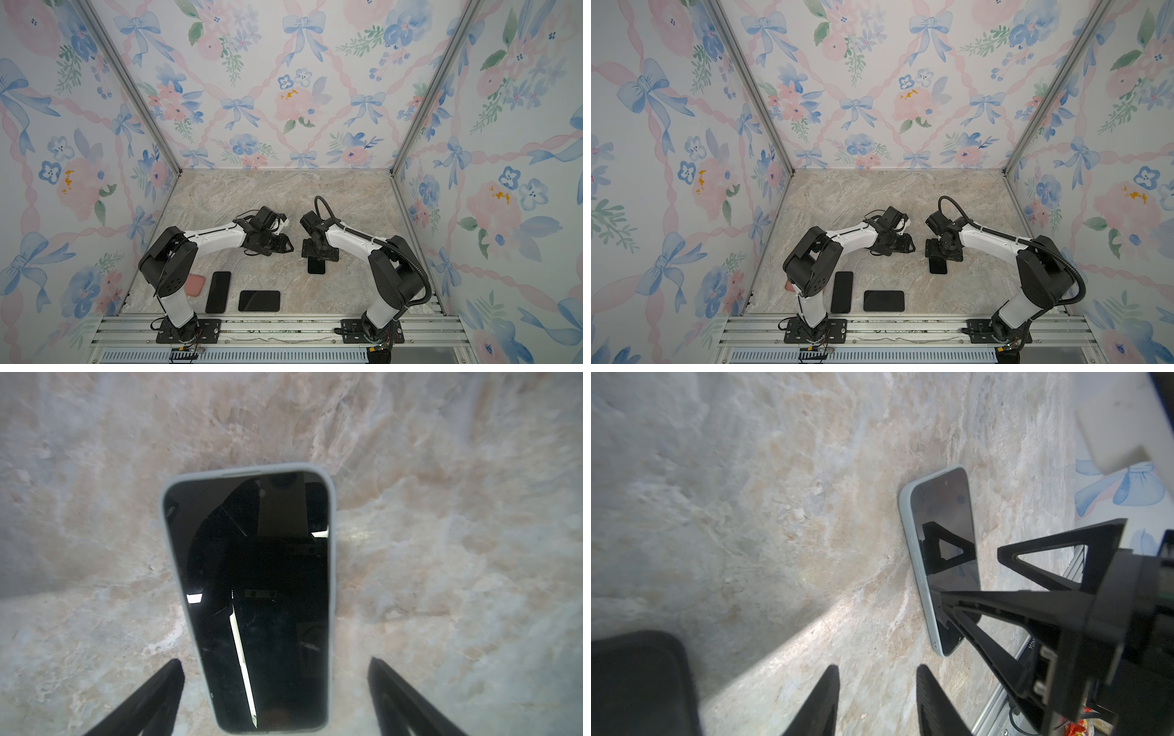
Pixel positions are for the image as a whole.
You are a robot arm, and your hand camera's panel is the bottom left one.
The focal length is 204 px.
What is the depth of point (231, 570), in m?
0.105
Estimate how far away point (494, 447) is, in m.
0.086
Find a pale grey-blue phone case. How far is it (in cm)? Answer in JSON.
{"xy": [249, 470], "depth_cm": 9.1}
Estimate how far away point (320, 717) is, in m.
0.136
